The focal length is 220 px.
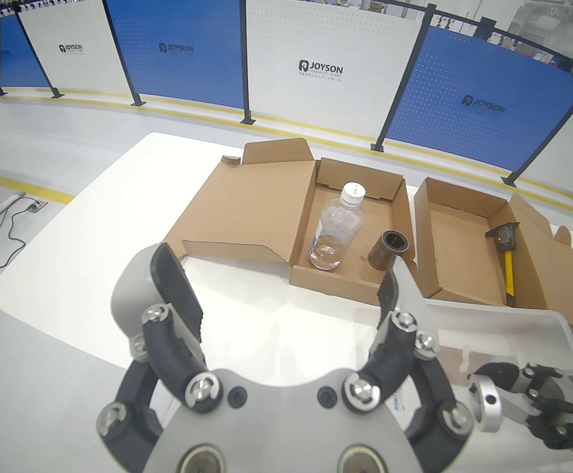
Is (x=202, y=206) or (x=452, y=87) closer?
(x=202, y=206)

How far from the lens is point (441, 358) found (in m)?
0.341

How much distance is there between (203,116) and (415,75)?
6.962 ft

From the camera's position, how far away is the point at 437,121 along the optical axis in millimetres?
1913

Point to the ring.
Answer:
[486, 398]

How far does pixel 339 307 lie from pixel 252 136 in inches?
88.16

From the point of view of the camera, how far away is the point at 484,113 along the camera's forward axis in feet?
5.676

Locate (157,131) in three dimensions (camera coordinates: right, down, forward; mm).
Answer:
(-1306, -1197, 2183)

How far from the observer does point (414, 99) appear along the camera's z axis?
183.5cm

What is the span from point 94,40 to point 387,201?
3521 millimetres

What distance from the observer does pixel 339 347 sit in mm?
345

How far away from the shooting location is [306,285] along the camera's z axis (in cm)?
38.8

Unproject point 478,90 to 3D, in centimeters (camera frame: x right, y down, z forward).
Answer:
(164.0, -129.3, 162.3)

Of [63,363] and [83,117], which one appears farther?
[83,117]

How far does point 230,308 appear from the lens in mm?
370

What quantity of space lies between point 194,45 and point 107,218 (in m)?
2.430

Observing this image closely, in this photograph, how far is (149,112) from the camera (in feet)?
8.023

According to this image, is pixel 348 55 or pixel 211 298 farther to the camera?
pixel 348 55
